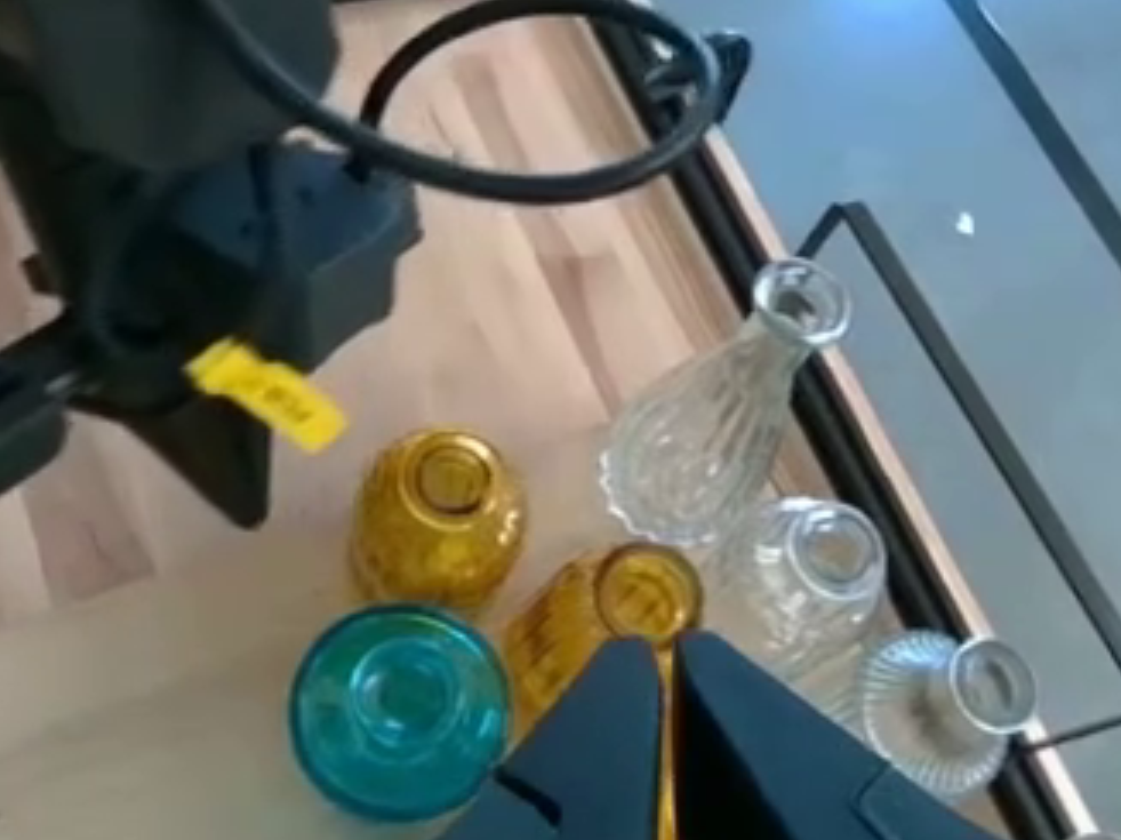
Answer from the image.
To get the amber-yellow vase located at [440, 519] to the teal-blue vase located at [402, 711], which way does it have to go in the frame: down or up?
down

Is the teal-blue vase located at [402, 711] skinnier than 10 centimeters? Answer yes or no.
Yes

